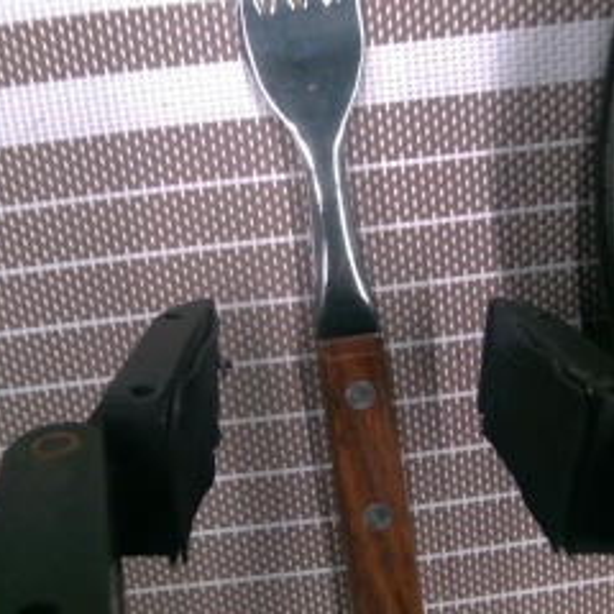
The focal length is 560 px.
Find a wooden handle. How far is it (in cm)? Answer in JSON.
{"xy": [367, 466], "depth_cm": 11.3}
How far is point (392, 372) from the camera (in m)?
0.121
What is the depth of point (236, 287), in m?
0.117
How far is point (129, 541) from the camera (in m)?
0.069
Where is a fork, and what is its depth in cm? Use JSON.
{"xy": [303, 44], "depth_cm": 10.6}
